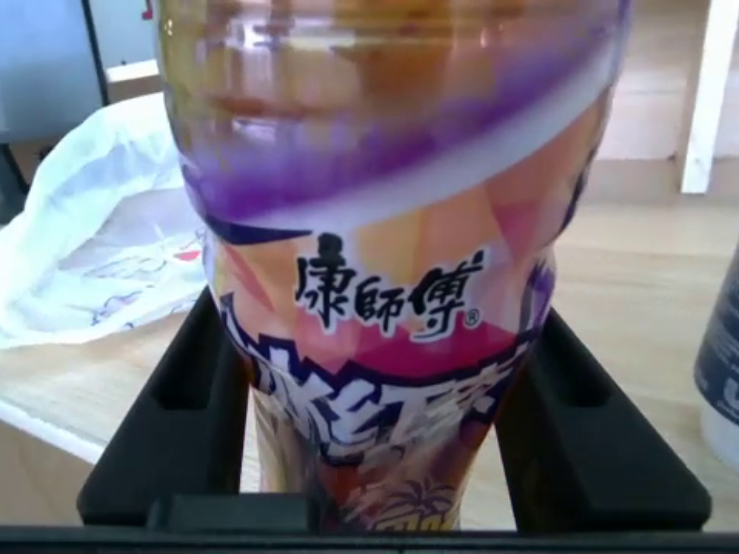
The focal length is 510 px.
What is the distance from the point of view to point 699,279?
0.36 m

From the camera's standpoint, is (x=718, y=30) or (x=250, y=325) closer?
(x=250, y=325)

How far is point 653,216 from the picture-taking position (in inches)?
17.91

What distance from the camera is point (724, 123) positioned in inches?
18.27

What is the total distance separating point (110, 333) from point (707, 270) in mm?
421

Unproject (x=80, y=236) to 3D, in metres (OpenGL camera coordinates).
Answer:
(-0.309, 0.044, -0.518)

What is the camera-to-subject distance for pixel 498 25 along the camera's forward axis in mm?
52

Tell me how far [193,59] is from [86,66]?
0.77 meters

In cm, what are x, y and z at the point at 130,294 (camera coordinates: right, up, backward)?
(-20.6, -1.5, -42.0)

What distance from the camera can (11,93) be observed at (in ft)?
2.30

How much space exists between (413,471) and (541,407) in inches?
1.05

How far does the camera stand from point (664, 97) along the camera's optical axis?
51.0 cm

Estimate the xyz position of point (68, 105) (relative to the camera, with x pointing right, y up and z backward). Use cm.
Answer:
(-43.5, 24.9, -69.8)

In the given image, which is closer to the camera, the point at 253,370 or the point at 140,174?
the point at 253,370

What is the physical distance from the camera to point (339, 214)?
0.06m

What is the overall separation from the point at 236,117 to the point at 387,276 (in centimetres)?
2.7

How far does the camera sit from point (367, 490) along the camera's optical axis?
0.310ft

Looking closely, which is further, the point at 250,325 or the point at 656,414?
the point at 656,414

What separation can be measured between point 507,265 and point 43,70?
842 millimetres

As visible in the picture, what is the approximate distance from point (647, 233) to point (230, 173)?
1.440 feet

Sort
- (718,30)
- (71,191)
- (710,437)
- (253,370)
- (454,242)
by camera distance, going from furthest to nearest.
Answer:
(71,191)
(718,30)
(710,437)
(253,370)
(454,242)

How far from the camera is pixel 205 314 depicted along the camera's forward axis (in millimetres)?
99

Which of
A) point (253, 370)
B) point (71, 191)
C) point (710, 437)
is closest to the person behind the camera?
point (253, 370)
